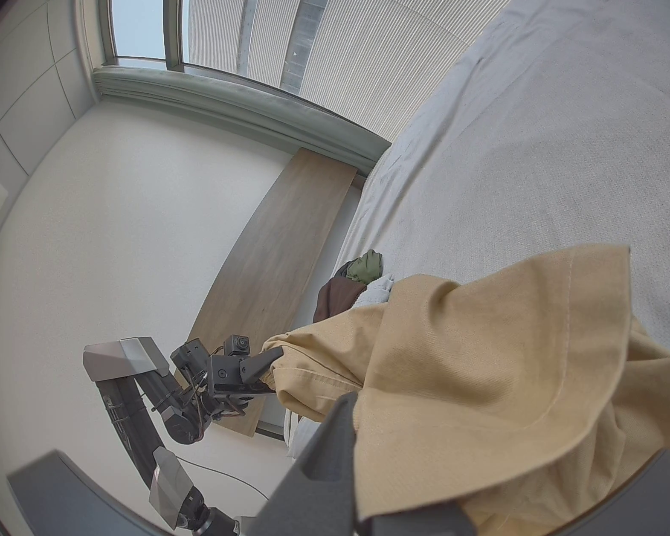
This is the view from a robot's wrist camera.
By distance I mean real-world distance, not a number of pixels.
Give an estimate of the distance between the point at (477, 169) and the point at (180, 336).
It's about 113.2 centimetres.
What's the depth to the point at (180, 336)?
It's roughly 83.6 centimetres from the lens.
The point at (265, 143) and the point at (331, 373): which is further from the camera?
The point at (265, 143), I'd say.
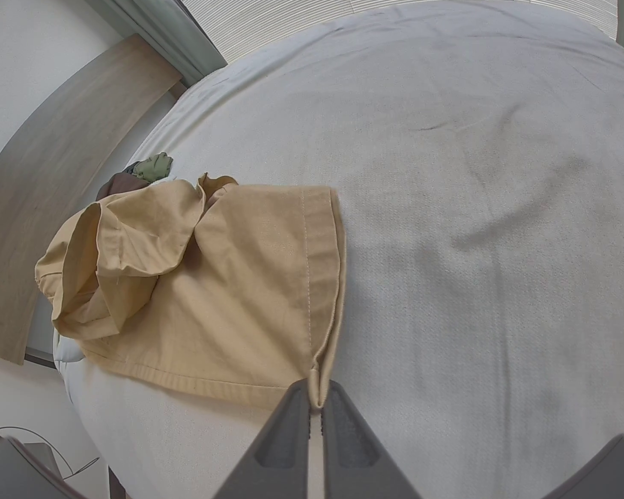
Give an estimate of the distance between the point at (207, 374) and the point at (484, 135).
It's about 29.2 centimetres.
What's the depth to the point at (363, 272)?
It's roughly 14.8 centimetres from the lens.
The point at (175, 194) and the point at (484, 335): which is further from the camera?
The point at (175, 194), I'd say.
